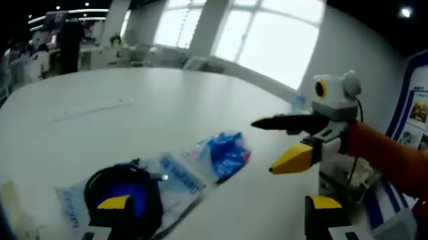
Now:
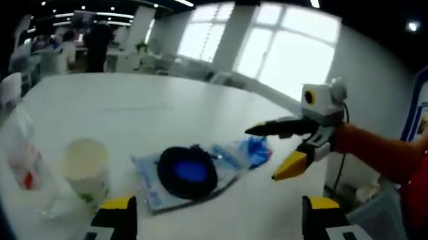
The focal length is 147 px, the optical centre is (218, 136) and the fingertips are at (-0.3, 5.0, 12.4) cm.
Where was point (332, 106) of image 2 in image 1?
[345, 100]
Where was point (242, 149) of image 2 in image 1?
[204, 156]
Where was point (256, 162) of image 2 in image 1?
[227, 172]
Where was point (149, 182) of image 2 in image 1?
[77, 222]
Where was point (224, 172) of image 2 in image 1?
[173, 199]
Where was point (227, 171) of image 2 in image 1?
[179, 195]
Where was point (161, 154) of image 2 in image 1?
[87, 181]
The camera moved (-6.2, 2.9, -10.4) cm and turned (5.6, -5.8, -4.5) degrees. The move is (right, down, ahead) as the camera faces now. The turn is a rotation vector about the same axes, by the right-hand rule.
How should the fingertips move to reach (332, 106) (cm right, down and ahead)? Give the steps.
In image 1: (345, 100)
Lens distortion: too large to triangulate
Estimated depth ≈ 17.9 cm
Right of the camera ≈ 18.2 cm
Down from the camera ≈ -4.7 cm
From the fingertips = (right, down, depth) − fingertips = (18.2, -4.7, 17.9) − (-0.3, 5.0, 12.4) = (18.5, -9.7, 5.5) cm
Between the fingers? no
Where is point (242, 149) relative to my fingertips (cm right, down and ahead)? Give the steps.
In image 1: (204, 156)
Lens distortion: small
Without the rotation = (204, 156) rotated by (-5.6, 5.8, 4.5) degrees = (217, 170)
Disparity in x = 217 − 242 = -25 px
Pixels from centre = 217 − 218 = -1 px
Depth = (focal length × move right − pixels from centre × move ahead) ÷ disparity = (147 × (-6.2) − (-1) × (-10.4)) ÷ (-25) = (-911.4 − 10.4) ÷ (-25) = -921.8 ÷ (-25) = 36.9 cm
Right of the camera = (x − centre x) × depth ÷ focal length = (242 − 218) × 36.9 ÷ 147 = 6.0 cm
Down from the camera = (y − centre y) × depth ÷ focal length = (149 − 136) × 36.9 ÷ 147 = 3.3 cm
From the fingertips = (right, down, depth) − fingertips = (6.0, 3.3, 36.9) − (-0.3, 5.0, 12.4) = (6.3, -1.7, 24.5) cm
Between the fingers? no
